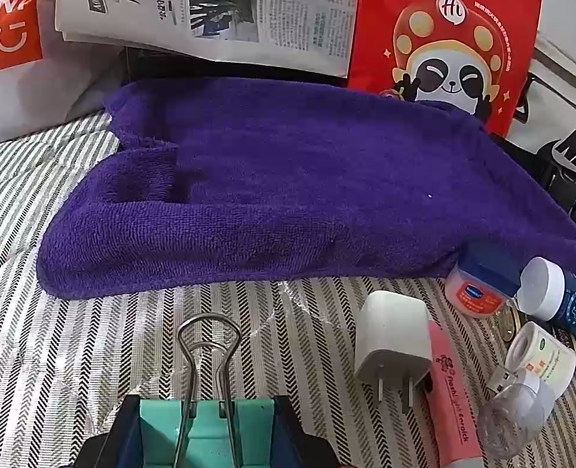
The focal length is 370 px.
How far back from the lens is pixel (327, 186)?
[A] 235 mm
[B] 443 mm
[A] 235 mm
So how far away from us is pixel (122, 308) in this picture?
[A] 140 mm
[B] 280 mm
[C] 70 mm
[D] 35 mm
[A] 140 mm
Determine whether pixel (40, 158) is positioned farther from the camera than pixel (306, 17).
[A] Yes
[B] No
[B] No
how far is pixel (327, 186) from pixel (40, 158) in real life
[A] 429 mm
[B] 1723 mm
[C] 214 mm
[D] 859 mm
[C] 214 mm
